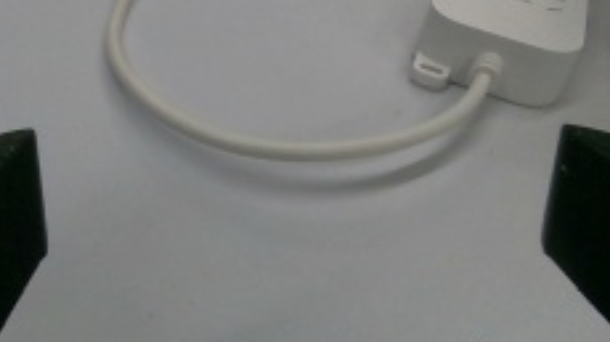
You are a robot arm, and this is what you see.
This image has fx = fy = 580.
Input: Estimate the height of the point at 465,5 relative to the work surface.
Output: It's 30 millimetres up.
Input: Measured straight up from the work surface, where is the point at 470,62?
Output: Its height is 16 millimetres.
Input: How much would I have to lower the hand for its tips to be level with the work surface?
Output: The tips are 80 millimetres up.
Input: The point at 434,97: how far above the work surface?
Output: It's 0 millimetres up.
